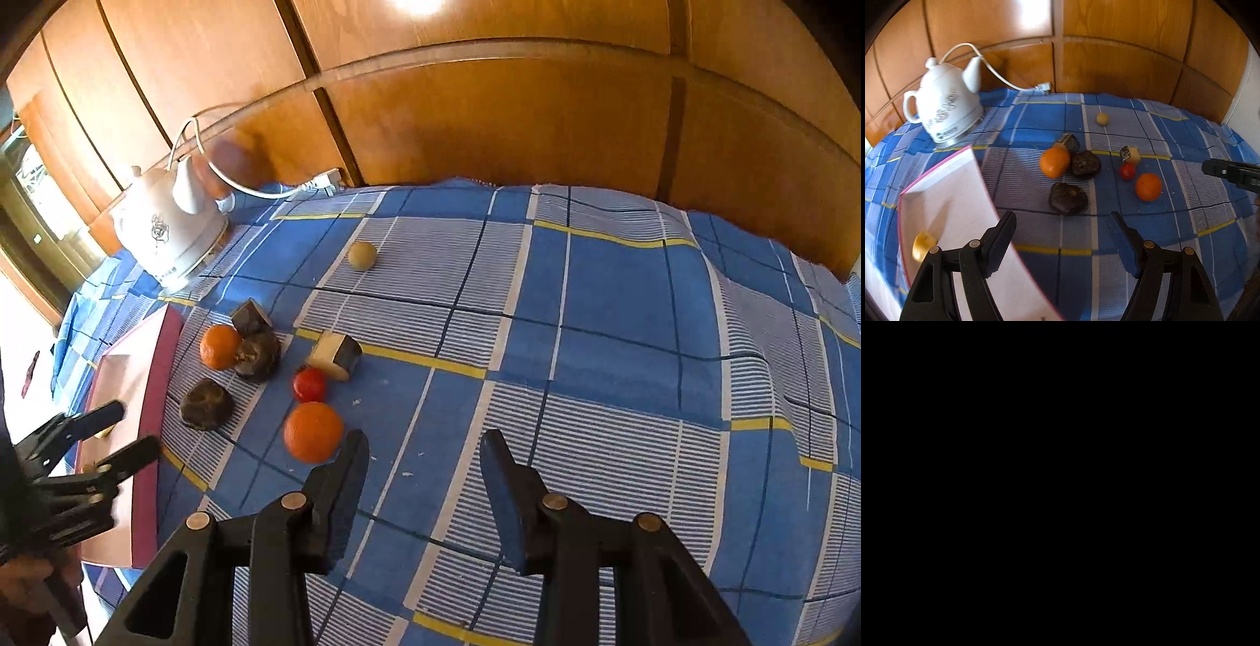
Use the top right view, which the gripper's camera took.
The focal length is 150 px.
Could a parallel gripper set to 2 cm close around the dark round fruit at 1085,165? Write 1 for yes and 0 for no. 0
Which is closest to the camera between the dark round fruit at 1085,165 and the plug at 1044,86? The dark round fruit
